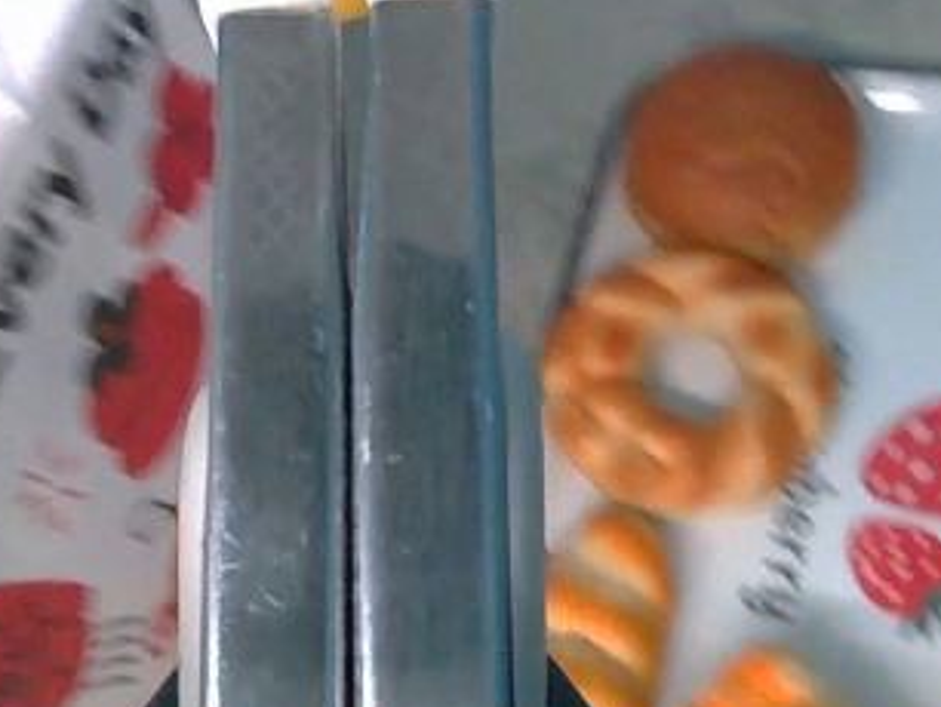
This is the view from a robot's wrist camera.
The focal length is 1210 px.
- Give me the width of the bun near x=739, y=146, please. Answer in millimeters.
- About 90 millimeters across.
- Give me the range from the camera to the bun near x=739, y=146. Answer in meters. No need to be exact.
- 0.46 meters from the camera.
